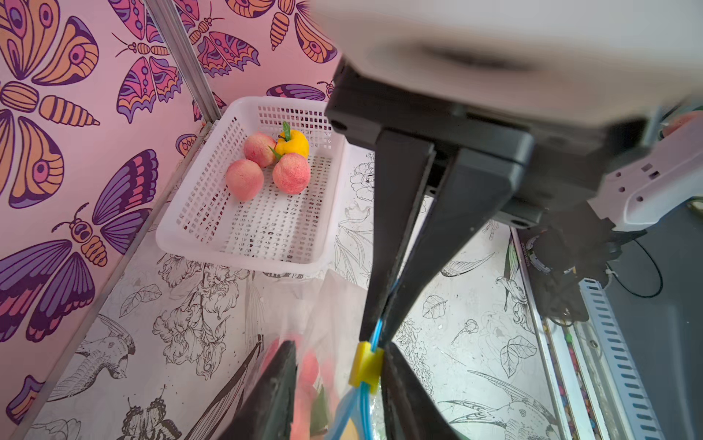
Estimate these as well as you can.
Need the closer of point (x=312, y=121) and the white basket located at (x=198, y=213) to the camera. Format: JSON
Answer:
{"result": "white basket located at (x=198, y=213)"}
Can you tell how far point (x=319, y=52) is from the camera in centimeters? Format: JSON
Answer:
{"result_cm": 52.7}
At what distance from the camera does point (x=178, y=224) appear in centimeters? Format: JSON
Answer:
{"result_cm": 38.7}
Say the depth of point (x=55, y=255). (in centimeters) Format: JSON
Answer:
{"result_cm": 36.9}
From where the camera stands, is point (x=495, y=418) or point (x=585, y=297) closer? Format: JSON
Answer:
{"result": "point (x=495, y=418)"}
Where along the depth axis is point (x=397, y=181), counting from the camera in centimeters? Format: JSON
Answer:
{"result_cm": 8.9}
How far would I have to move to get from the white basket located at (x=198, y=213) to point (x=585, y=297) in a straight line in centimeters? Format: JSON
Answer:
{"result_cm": 67.4}
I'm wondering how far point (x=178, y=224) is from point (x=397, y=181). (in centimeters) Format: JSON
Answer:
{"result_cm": 40.5}
